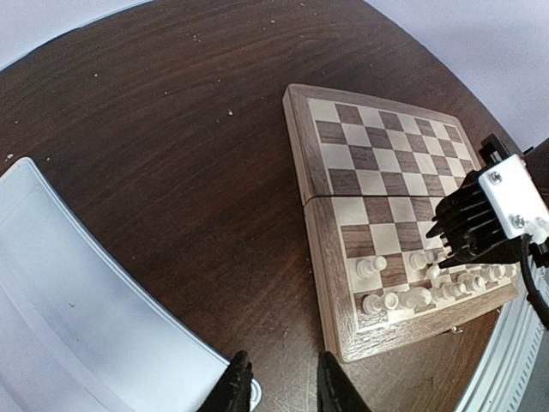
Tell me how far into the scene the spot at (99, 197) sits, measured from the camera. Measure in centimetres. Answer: 22.3 centimetres
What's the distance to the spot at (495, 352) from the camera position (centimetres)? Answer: 27.2 centimetres
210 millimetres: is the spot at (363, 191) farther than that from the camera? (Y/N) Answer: Y
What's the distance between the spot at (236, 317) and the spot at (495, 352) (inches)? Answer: 12.9 inches
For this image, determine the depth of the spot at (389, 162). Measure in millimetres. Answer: 295 millimetres
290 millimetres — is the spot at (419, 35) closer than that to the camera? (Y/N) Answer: N
